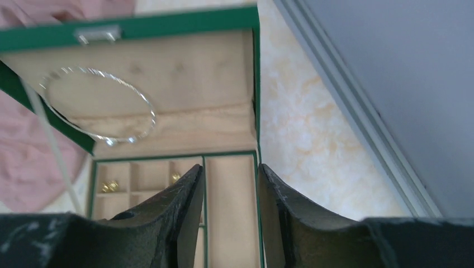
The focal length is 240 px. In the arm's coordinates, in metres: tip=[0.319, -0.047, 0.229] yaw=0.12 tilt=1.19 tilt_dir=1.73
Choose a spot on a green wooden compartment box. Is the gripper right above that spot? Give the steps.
Green wooden compartment box: pixel (185, 55)
Spot straight below the gripper: (244, 194)
Offset right in the picture ≈ -0.042 m
Offset up in the picture ≈ 0.102 m
Picture right, in the arm's axes = (cos(yaw), sin(yaw)) = (cos(0.12), sin(0.12)) = (0.993, 0.120)
Picture up, in the arm's axes = (-sin(yaw), cos(yaw)) = (-0.120, 0.993)
Move = offset right × picture right + offset up × picture up = -0.042 × (0.993, 0.120) + 0.102 × (-0.120, 0.993) = (-0.054, 0.096) m
New position = tip + move = (0.319, -0.047) + (-0.054, 0.096) = (0.265, 0.049) m
Length of the move = √((-0.054)² + 0.096²) = 0.110 m
Lined up (within 0.02 m)? 0.110 ≥ 0.02, so no
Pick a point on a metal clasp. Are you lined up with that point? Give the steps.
Metal clasp: pixel (105, 33)
Spot straight below the gripper: (244, 194)
Offset right in the picture ≈ -0.088 m
Offset up in the picture ≈ 0.094 m
Picture right, in the arm's axes = (cos(yaw), sin(yaw)) = (cos(0.12), sin(0.12)) = (0.993, 0.120)
Picture up, in the arm's axes = (-sin(yaw), cos(yaw)) = (-0.120, 0.993)
Move = offset right × picture right + offset up × picture up = -0.088 × (0.993, 0.120) + 0.094 × (-0.120, 0.993) = (-0.099, 0.083) m
New position = tip + move = (0.319, -0.047) + (-0.099, 0.083) = (0.220, 0.036) m
Length of the move = √((-0.099)² + 0.083²) = 0.129 m
Lined up (within 0.02 m)? 0.129 ≥ 0.02, so no
